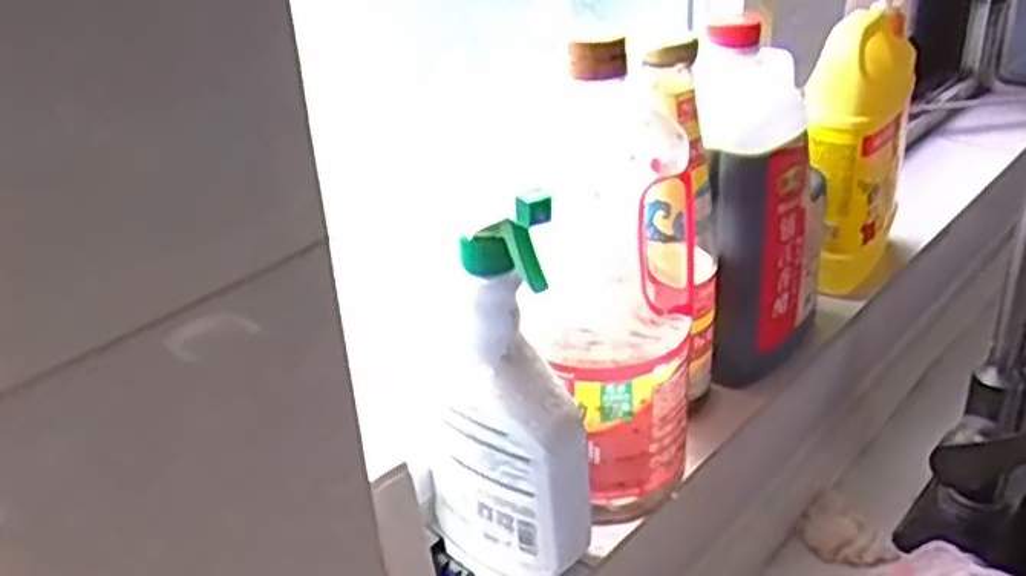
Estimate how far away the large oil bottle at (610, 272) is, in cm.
59.4
